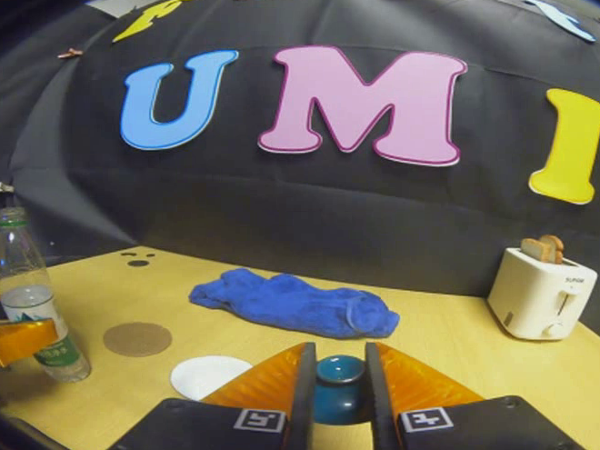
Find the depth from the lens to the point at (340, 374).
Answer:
About 4.5 inches
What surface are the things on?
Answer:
A light wooden table
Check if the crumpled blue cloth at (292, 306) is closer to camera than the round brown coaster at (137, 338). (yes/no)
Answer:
No
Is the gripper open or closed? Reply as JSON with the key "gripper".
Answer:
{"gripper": "open"}
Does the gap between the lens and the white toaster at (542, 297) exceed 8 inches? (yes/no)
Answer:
Yes
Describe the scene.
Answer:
A gripper with orange fingers is at a light wooden table, with a teal object between its fingertips. On the table are a clear bottle, a brown disc, a white disc, a crumpled blue cloth and a white toaster with bread in it. Behind the table is a black backdrop with large colorful letters on it.
